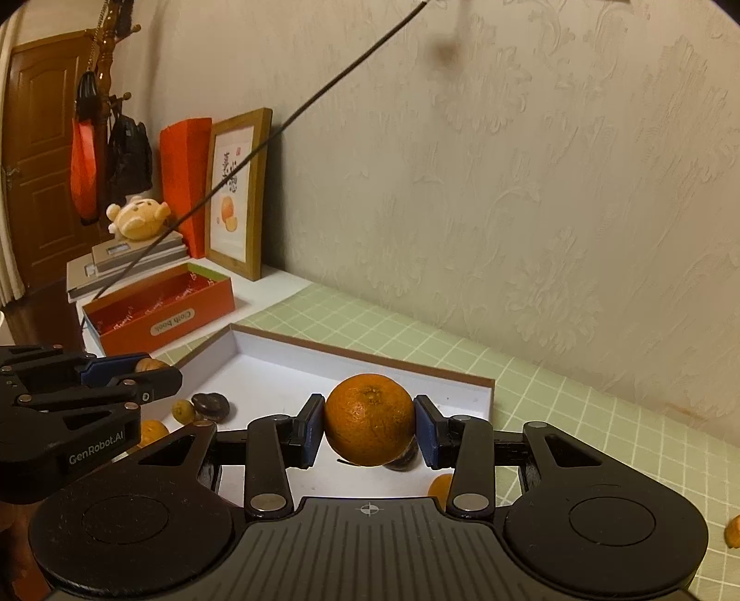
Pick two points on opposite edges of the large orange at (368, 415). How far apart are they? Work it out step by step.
Actual size ~ 3.7 cm
Endpoints: (365, 373), (373, 466)
Apparent size = sqrt((373 - 365)**2 + (466 - 373)**2) = 93 px
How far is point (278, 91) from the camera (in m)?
0.562
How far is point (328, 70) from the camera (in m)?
0.474
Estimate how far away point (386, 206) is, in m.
0.516
